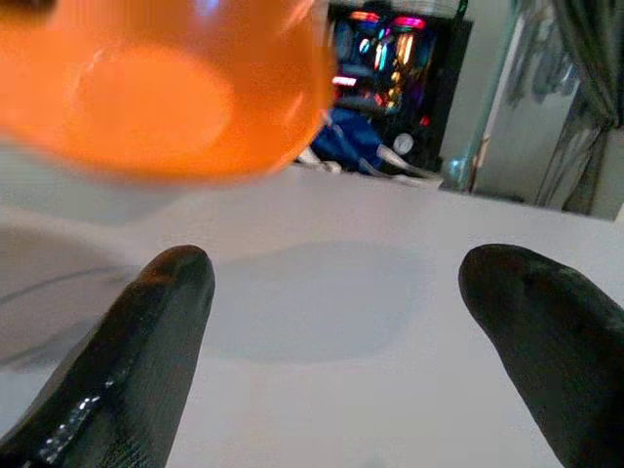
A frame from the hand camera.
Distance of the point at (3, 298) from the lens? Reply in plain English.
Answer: 24.8 centimeters from the camera.
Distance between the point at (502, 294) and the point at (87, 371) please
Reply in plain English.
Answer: Looks like 8.1 centimeters.
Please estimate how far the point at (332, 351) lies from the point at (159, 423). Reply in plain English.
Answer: 18.4 centimeters
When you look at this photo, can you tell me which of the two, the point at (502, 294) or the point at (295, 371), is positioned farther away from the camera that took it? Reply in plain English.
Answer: The more distant is the point at (295, 371).
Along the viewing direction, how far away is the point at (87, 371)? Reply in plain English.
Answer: Roughly 5.7 centimeters.
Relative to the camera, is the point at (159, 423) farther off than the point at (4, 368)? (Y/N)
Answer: N
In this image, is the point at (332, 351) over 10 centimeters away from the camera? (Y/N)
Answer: Y
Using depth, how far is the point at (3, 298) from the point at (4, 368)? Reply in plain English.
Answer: Somewhere around 6.9 centimeters.
